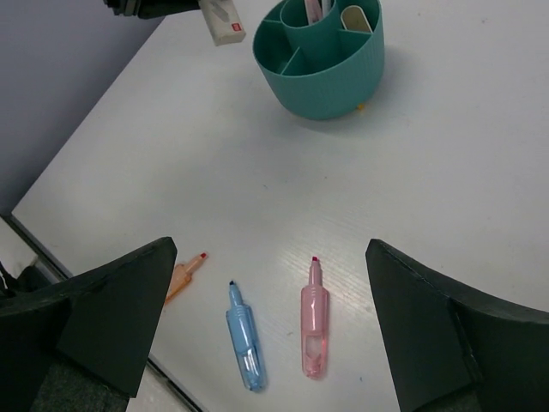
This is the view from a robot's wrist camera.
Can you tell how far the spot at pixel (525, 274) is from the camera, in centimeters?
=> Roughly 29.2 centimeters
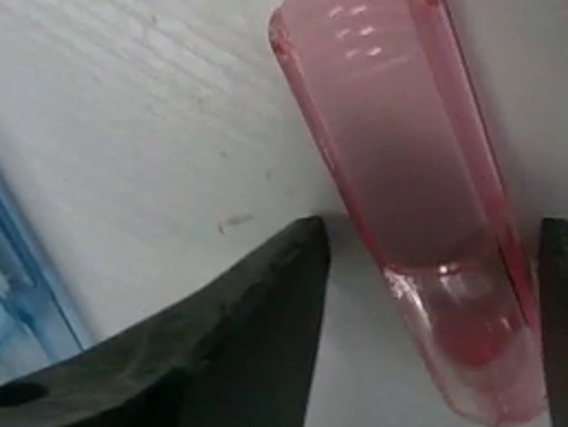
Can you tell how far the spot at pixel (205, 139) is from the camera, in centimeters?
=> Roughly 14.8 centimeters
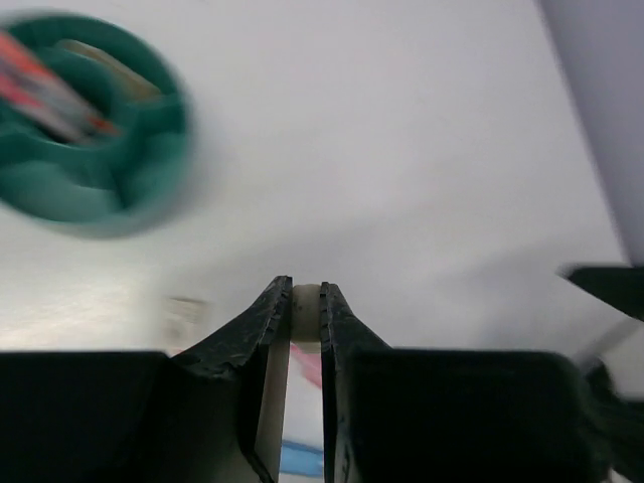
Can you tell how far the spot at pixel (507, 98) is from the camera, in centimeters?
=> Roughly 56.6 centimeters
